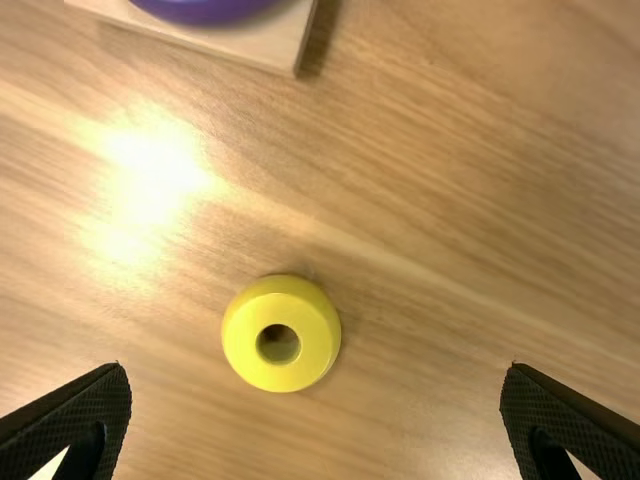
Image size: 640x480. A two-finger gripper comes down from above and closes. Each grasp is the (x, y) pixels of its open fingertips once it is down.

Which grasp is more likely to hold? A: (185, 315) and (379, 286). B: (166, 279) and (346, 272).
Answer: A

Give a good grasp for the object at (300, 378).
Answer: [[203, 304], [363, 343]]

